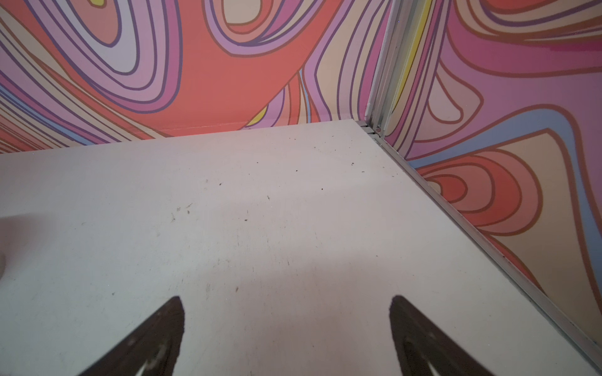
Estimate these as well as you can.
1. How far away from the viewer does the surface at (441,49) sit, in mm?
307
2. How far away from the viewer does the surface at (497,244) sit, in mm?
259
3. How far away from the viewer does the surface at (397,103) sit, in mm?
412
